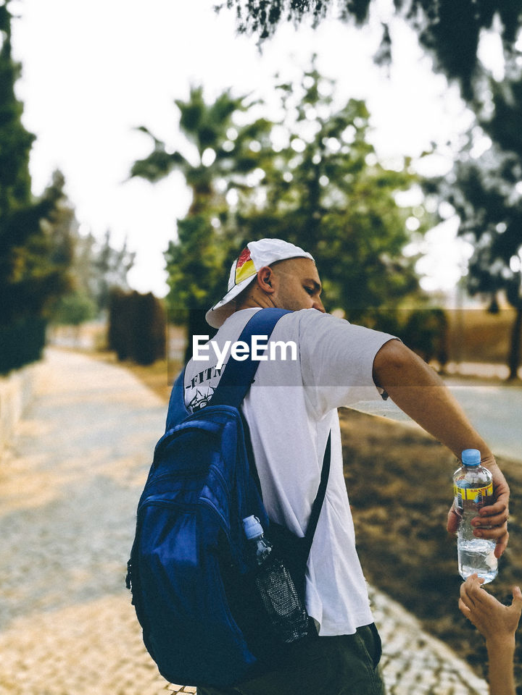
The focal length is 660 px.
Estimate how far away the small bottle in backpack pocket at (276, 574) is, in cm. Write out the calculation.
Edge pixels: (247, 516), (297, 641)
True span ≈ 29.1 cm
Span in the image = sqrt((297 - 247)^2 + (641 - 516)^2) = 135 px
Depth = focal length * true span / span in the image = 660 * 29.1 / 135 = 142.3 cm
